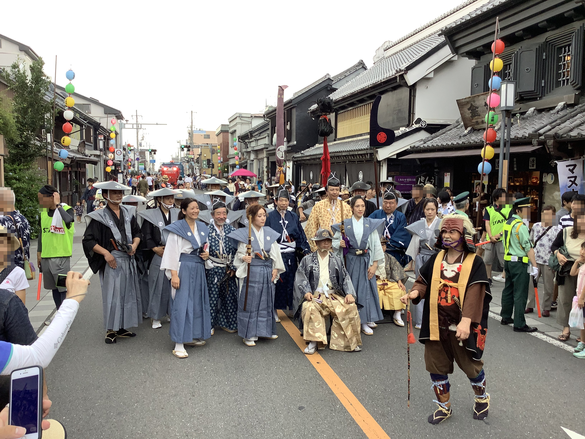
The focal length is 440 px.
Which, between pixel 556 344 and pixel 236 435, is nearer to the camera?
pixel 236 435

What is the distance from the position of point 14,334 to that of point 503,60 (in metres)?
14.2

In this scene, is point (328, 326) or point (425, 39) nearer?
point (328, 326)

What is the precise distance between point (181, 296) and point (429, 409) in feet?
9.87

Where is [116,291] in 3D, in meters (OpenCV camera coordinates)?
(-2.27, 0.93, 5.68)

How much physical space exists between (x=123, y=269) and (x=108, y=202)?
93 centimetres

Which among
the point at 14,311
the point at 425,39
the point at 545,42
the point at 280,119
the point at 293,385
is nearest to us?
the point at 14,311

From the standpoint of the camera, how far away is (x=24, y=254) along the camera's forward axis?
5016mm

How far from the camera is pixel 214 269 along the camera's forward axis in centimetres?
575

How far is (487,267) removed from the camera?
9.23m

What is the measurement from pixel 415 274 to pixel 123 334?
5290 millimetres

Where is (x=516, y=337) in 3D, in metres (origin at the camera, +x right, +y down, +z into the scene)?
(3.03, 1.59, 5.95)

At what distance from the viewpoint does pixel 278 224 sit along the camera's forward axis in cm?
681

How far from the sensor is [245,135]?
155 ft

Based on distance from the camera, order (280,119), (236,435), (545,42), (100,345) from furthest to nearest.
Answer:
(280,119) > (545,42) > (100,345) > (236,435)

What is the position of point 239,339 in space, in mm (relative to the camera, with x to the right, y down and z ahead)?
(-697, 1588, 5824)

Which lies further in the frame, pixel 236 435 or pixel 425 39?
pixel 425 39

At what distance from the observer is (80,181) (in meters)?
33.7

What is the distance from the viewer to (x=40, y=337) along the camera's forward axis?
2.13 meters

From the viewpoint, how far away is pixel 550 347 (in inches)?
219

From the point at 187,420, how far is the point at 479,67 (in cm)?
1395

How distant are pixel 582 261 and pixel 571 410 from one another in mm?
2065

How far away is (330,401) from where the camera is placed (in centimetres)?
409
